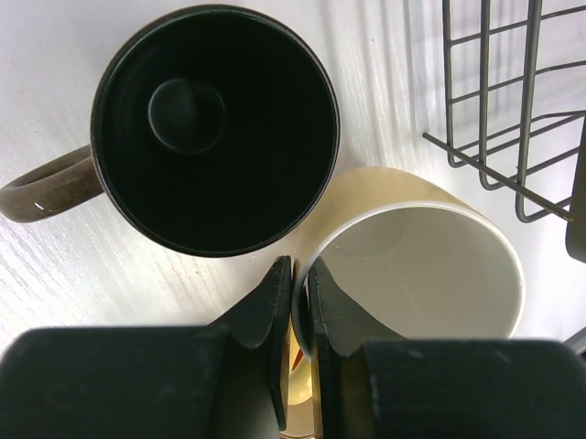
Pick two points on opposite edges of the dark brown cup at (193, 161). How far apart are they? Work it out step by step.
Real size ≈ 6.2 cm
Endpoints: (100, 82), (281, 236)
Apparent size = √((281 - 100)² + (236 - 82)²) = 238 px
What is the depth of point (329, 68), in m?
0.186
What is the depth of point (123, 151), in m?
0.102
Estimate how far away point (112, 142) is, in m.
0.092
